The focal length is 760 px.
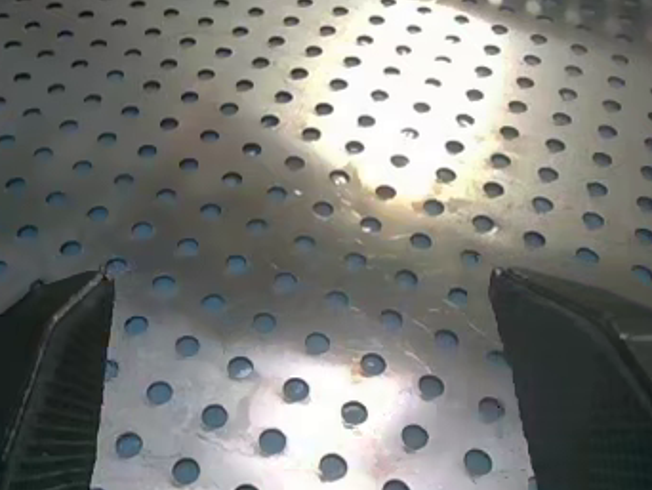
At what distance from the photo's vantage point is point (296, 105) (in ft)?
0.847

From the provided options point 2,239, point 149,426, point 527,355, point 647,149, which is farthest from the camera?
point 647,149

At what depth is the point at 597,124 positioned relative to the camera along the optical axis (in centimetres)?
26.6

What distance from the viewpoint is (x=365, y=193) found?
23.4 cm

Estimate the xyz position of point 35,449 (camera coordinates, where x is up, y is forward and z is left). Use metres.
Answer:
(-0.019, 0.068, 0.027)

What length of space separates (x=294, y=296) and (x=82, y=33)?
146 mm

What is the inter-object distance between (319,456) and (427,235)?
3.08 inches

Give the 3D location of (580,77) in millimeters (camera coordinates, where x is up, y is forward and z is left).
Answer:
(60, 283, -91)

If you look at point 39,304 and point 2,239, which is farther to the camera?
point 2,239

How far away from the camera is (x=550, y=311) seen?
9.2 cm

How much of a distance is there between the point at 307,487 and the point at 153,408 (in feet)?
0.133

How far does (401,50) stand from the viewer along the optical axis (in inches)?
11.36

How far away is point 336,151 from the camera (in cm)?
24.6

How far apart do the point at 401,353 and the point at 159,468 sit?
0.220 ft

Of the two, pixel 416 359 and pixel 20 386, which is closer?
pixel 20 386

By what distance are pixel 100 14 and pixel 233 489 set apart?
198 mm

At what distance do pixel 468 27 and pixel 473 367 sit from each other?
15.6 cm

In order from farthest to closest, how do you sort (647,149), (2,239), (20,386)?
(647,149)
(2,239)
(20,386)

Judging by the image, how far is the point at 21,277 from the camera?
0.654 feet

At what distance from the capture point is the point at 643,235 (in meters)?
0.235

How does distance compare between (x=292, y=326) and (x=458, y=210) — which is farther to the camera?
(x=458, y=210)

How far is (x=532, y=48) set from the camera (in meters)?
0.293

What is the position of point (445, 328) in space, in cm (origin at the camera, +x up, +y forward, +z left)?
(-2.2, 20.3, -3.1)
